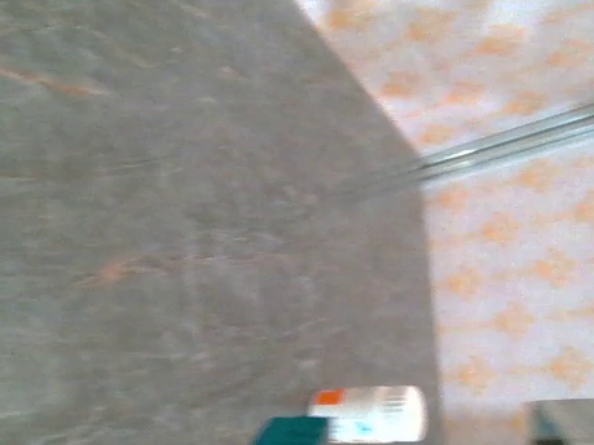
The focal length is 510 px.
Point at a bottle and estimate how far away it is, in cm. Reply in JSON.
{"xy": [368, 414], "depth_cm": 38.4}
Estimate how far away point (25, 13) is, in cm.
25.7
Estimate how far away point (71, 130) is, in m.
0.269
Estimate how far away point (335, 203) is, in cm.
52.1
